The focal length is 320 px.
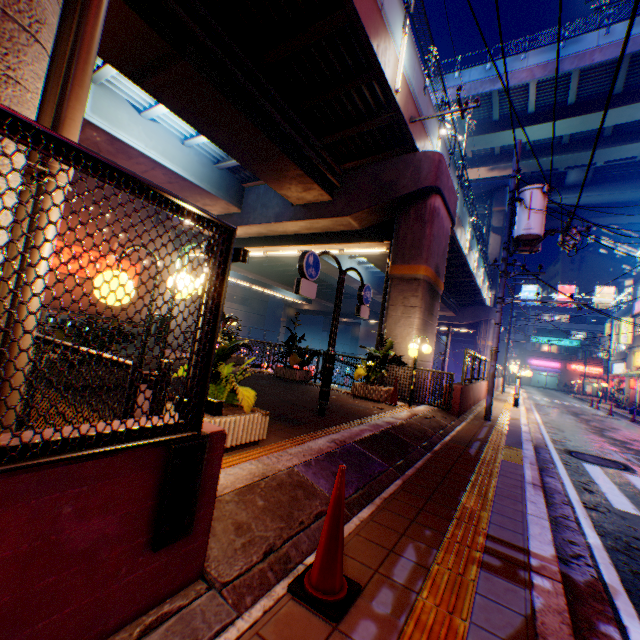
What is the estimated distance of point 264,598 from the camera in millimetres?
2082

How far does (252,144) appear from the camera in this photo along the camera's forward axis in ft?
34.6

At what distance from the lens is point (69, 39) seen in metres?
3.24

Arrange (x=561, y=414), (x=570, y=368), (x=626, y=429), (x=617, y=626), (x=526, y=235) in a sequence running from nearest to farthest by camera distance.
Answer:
(x=617, y=626)
(x=526, y=235)
(x=626, y=429)
(x=561, y=414)
(x=570, y=368)

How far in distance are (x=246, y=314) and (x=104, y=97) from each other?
52600mm

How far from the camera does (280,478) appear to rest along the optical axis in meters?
3.42

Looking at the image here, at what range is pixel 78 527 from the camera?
1474 mm

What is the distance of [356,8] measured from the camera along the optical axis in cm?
731

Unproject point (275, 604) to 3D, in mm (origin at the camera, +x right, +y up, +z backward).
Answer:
(-285, -1822, -2049)

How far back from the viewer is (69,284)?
16953 millimetres

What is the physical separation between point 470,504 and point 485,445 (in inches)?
148

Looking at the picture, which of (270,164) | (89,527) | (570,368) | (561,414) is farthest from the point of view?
(570,368)

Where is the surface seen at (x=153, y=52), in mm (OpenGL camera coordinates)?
(-3904, 6273, -7504)

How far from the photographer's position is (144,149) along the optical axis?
12.2 m

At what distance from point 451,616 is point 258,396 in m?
6.23

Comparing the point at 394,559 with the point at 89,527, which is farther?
the point at 394,559

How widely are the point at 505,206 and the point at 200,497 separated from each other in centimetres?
4750

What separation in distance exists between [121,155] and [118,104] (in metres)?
1.87

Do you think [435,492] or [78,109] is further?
[435,492]

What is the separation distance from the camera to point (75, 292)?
56.4 feet

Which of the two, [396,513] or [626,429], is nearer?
[396,513]

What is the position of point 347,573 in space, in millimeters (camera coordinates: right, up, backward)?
(209, -1926, -2432)

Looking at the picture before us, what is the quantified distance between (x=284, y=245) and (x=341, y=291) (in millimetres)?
10258
